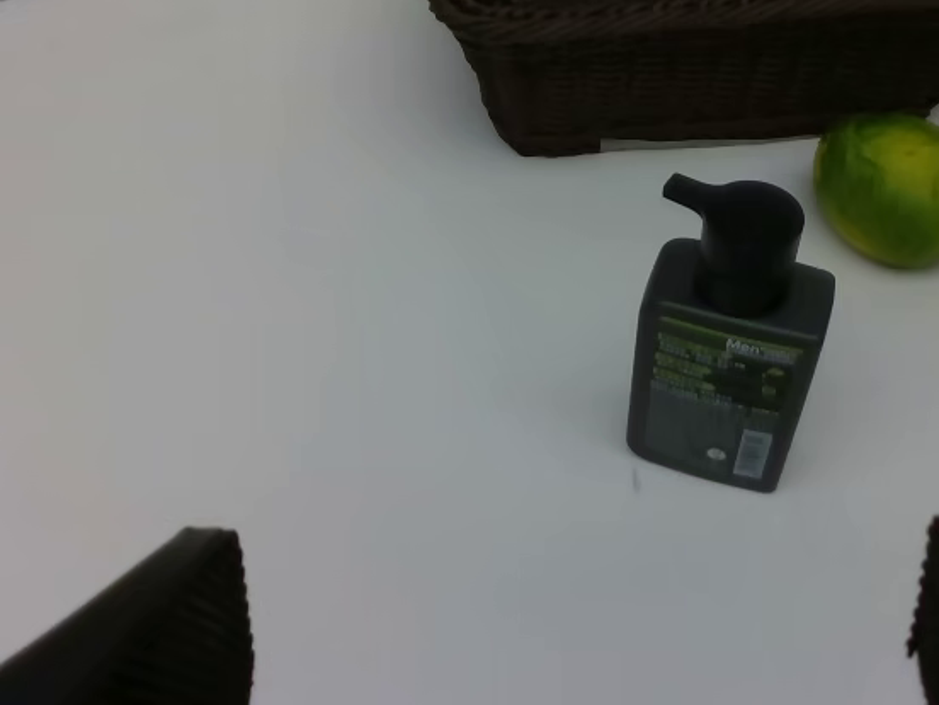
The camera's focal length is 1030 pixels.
[request] Pushing it away from the image centre, which direction does the dark basket seen at (x=633, y=14) go: left or right?
[reply] right
[request] Compared with the left side of the image, does the right side show less or more of the dark bottle seen at (x=735, y=317)?
[reply] more
